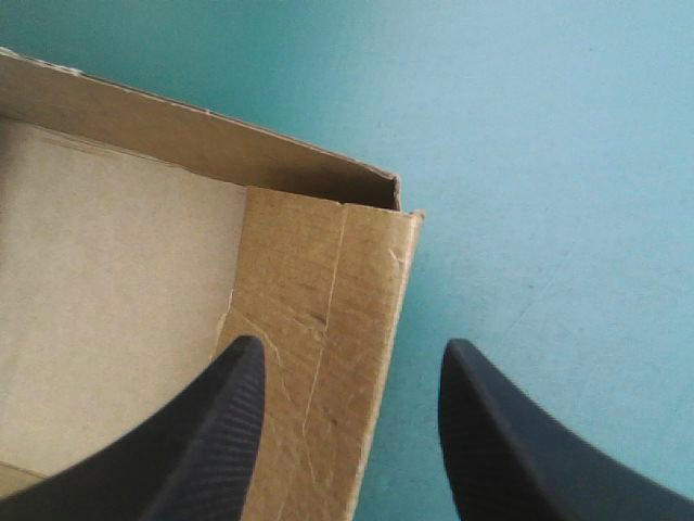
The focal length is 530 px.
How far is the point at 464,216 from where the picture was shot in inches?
10.67

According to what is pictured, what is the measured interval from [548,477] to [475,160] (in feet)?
0.711

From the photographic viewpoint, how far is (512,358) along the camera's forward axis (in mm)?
268

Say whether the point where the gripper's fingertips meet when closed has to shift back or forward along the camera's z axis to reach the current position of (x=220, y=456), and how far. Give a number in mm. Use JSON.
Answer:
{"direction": "back", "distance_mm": 36}

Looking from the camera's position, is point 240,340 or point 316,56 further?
point 316,56

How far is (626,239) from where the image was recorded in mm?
266

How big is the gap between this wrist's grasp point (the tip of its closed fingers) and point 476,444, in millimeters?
36

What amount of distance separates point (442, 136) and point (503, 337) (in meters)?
0.105

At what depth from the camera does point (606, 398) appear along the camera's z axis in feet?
0.869

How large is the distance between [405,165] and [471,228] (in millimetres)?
46

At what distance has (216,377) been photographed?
9.7cm

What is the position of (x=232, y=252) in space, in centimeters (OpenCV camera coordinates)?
(-5.7, 0.9, 27.1)

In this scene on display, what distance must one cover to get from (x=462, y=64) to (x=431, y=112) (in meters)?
0.029

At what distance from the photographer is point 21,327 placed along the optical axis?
278mm

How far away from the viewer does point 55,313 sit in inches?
10.88

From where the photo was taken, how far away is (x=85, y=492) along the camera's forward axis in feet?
0.207

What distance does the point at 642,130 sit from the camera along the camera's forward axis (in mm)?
266

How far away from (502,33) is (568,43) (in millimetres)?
33

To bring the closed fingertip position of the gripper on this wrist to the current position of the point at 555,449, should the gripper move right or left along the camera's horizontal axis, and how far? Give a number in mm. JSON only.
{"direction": "right", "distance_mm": 29}

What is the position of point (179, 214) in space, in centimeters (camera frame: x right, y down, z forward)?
(-8.5, -1.1, 27.3)

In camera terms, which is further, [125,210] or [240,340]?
[125,210]

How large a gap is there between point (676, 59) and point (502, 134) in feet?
0.299

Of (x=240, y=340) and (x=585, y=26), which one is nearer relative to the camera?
(x=240, y=340)

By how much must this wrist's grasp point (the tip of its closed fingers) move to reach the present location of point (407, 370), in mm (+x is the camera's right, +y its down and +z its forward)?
(29, 36, 148)

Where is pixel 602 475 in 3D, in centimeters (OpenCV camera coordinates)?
(3.3, 3.1, 7.0)
